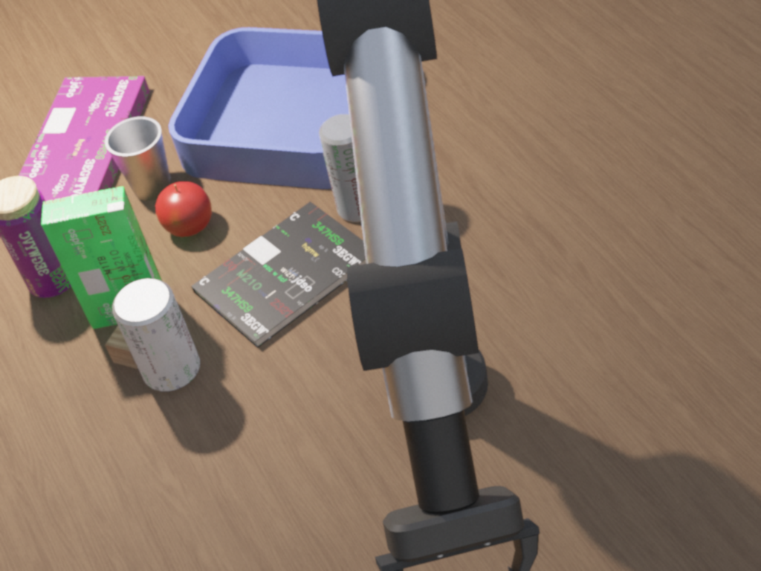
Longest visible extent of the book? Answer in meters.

approx. 0.19 metres

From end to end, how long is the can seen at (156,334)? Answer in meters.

approx. 0.13 metres

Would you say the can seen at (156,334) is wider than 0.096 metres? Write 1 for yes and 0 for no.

0

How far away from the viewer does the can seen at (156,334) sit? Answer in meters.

approx. 1.33 metres

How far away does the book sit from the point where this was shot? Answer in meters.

approx. 1.48 metres

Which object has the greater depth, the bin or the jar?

the bin

